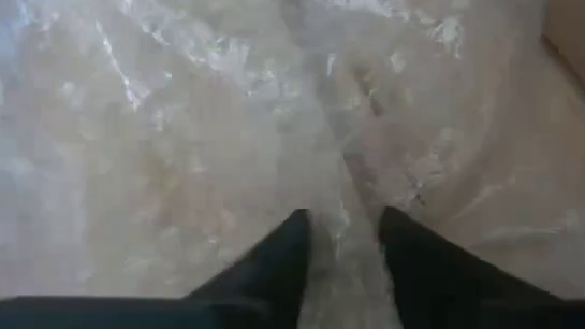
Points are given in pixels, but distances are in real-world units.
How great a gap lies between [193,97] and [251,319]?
86 mm

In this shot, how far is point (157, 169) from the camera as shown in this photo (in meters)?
0.109

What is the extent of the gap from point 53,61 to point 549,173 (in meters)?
0.161

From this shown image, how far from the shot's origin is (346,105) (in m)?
0.106

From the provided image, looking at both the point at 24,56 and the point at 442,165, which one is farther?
the point at 24,56

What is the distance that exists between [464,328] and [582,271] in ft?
0.192

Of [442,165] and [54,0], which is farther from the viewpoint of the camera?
[54,0]

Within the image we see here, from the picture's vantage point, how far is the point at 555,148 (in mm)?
98

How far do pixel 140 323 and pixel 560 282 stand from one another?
105mm

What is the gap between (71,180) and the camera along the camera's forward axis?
111 millimetres

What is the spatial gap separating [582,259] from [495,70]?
5.9 cm

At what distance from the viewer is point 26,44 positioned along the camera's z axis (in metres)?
0.121

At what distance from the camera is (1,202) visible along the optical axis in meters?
0.109

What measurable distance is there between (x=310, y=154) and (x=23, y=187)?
8.9cm

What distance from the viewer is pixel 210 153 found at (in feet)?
0.355

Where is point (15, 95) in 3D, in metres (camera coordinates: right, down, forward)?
(-0.091, -0.023, 0.118)

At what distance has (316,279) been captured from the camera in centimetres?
9.5

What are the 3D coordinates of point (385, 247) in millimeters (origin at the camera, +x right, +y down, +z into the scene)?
(26, 23, 95)

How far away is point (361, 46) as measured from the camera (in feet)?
0.364

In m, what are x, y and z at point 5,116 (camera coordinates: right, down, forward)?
(-0.092, -0.015, 0.116)
